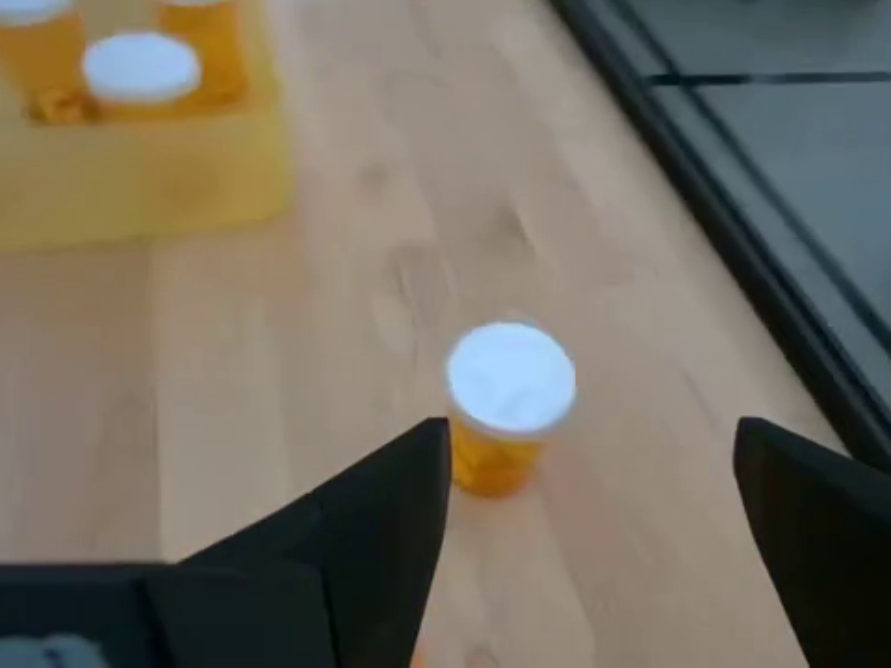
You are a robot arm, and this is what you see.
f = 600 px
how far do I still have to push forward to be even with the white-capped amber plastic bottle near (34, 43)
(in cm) 21.8
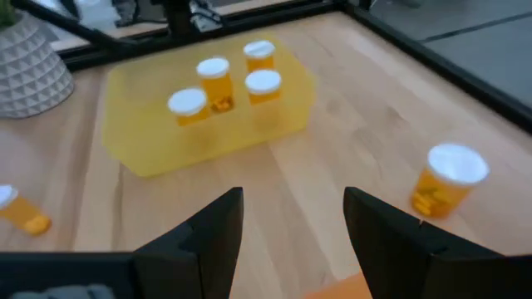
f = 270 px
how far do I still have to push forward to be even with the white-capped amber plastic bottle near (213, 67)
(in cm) 28.6
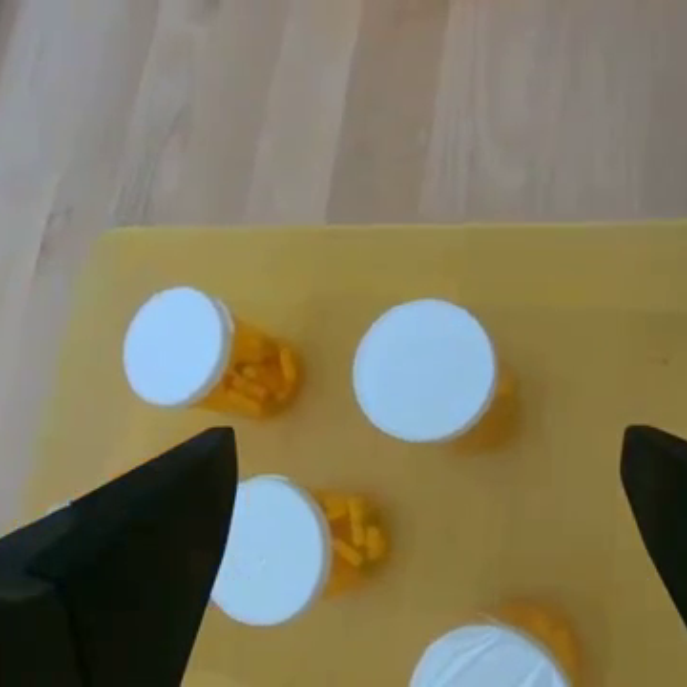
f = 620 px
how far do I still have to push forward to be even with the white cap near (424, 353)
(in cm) 8.0
